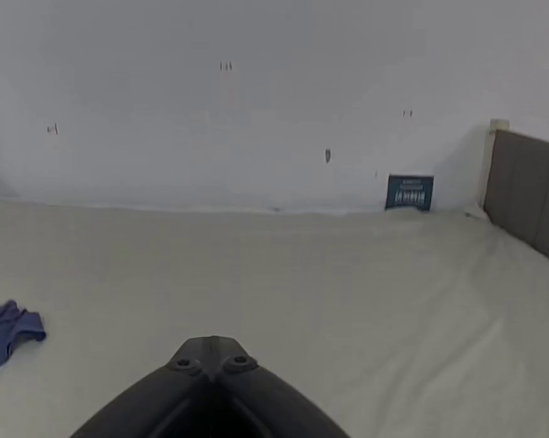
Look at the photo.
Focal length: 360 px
In camera coordinates, the point at x=69, y=145 has a depth of 1129 millimeters.
Looking through the camera, the point at x=459, y=107 is about 1138 millimeters away.
In this image, the depth of the point at x=393, y=200 is roughly 1246 millimeters.
